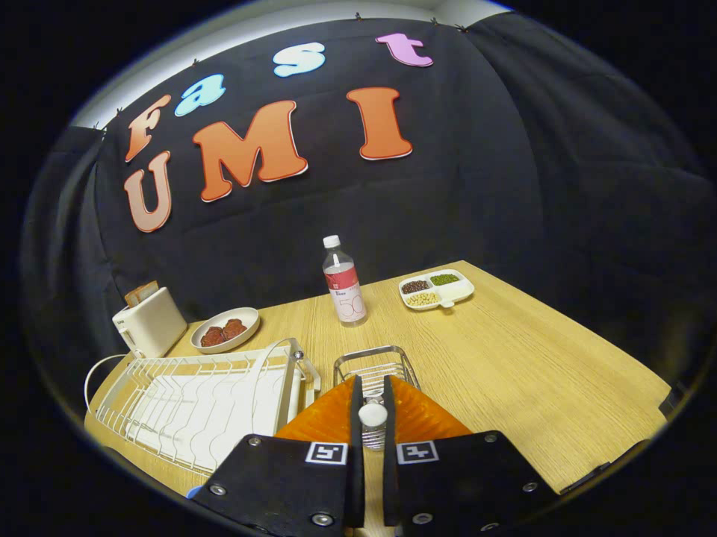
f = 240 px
**Depth-wise, the spot at [428, 218] or the spot at [420, 297]: which comes first?**
spot at [420, 297]

**is the camera less than 0.1 meters away from the spot at [207, 426]**
no

**I need to know which of the spot at [476, 424] and the spot at [534, 188] is farther from the camera.**
spot at [534, 188]

**How far are the spot at [283, 246] and the spot at [527, 151] from each other (meters)? No need to be exact. Number only.**
0.82

